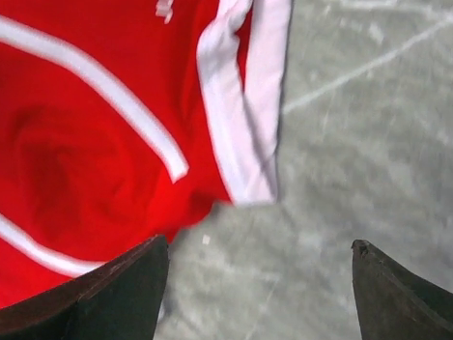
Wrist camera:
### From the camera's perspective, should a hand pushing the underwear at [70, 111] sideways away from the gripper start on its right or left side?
right

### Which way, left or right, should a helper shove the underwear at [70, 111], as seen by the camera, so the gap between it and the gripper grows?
left

